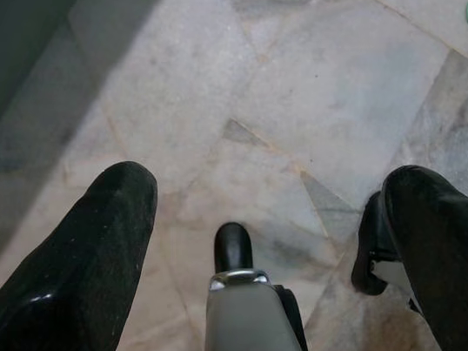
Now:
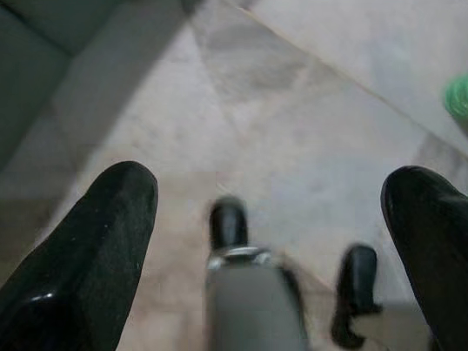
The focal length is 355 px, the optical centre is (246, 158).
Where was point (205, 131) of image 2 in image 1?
[223, 48]
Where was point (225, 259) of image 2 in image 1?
moved
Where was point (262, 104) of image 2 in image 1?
[280, 21]
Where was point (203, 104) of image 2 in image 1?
[221, 22]
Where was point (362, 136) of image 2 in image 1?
[382, 53]
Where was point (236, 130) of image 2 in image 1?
[254, 47]
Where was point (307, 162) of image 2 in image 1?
[326, 79]
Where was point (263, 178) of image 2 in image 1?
[281, 95]
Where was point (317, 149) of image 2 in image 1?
[336, 66]
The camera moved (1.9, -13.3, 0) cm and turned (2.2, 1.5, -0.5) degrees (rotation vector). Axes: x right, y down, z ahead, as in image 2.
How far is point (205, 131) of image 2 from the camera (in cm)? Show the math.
Match in image 1: (223, 48)
Lens distortion: small
Corrected for the turn = (223, 48) rotated by (-2.2, -1.5, 0.5) degrees = (215, 62)
Parallax in y = 62 − 131 = -69 px
Pixels from centre = 62 − 158 = -96 px
Depth = (focal length × move down − pixels from centre × move ahead) ÷ parallax = (355 × (-13.3) − (-96) × 0) ÷ (-69) = (-4721.5 − 0) ÷ (-69) = -4721.5 ÷ (-69) = 68.4 cm
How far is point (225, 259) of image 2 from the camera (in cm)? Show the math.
Match in image 1: it moved, so can't triangulate
Depth by eye ≈ 34.5 cm
